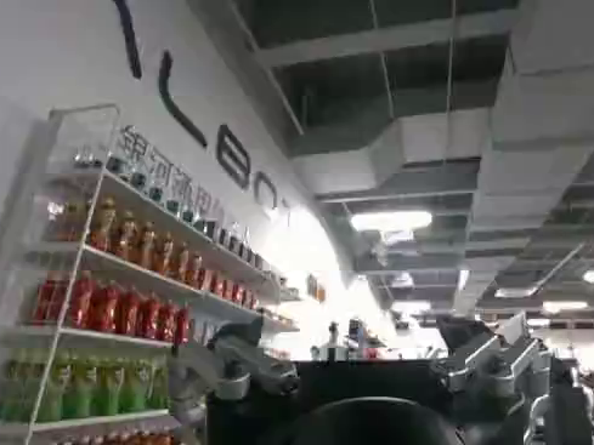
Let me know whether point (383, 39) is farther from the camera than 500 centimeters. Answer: No
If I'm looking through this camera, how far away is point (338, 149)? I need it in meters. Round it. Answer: Around 3.55 meters
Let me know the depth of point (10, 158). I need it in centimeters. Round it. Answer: Around 138 centimeters
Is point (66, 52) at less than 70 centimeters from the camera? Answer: No
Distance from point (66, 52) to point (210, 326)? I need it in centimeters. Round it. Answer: Around 166 centimeters
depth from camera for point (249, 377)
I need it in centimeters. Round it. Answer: Around 17 centimeters
